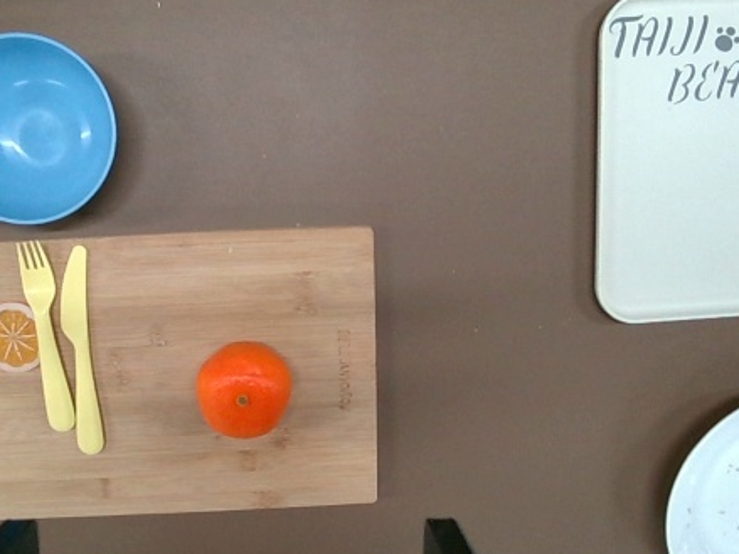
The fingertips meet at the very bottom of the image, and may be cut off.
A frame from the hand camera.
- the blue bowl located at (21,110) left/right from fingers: 7.3 in left
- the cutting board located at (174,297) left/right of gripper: left
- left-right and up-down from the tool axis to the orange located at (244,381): 0.5 in left, 1.4 in down
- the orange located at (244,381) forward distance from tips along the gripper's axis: 12.6 in
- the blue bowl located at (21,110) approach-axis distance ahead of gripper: 14.0 in
